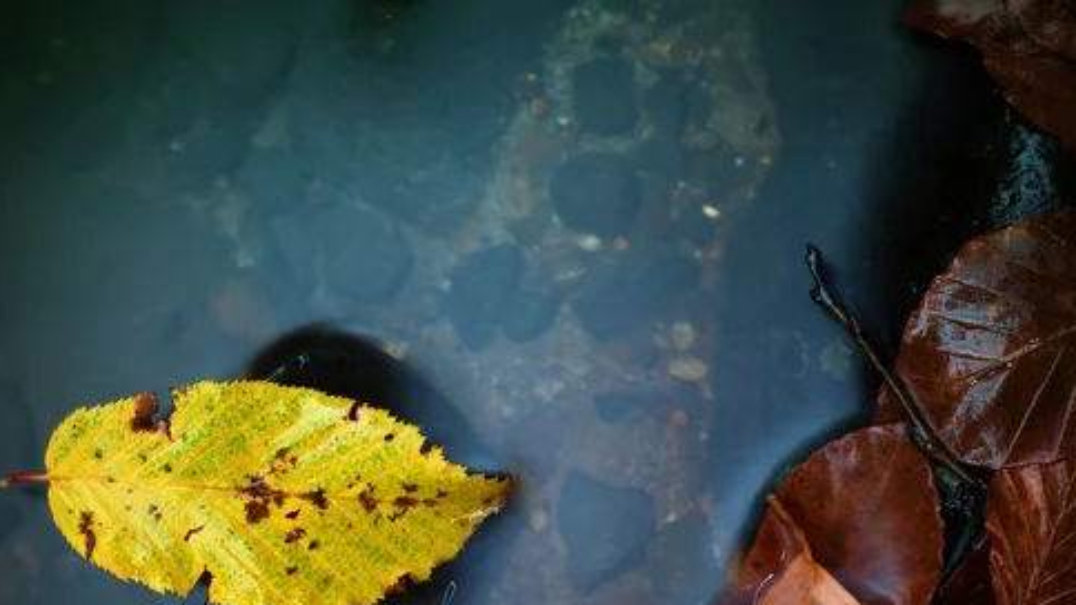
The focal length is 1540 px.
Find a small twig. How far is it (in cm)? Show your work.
Position in the image: (888, 374)
Endpoints: (803, 256), (979, 492)
Span in the image = sqrt((979 - 803)^2 + (492 - 256)^2) = 294 px
Physical span ≈ 4.9 cm
Distance = focal length * physical span / span in the image = 1540 * 4.9 / 294 = 25.7 cm
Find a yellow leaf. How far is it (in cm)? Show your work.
Position in the image: (261, 494)
Endpoints: (3, 481), (492, 512)
Span in the image = sqrt((492 - 3)^2 + (512 - 481)^2) = 490 px
Physical span ≈ 8.1 cm
Distance = focal length * physical span / span in the image = 1540 * 8.1 / 490 = 25.5 cm
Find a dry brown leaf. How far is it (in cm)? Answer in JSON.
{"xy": [872, 519], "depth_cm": 25.4}
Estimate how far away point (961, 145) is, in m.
0.27
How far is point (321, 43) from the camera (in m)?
0.27
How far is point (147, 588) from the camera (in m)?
0.26
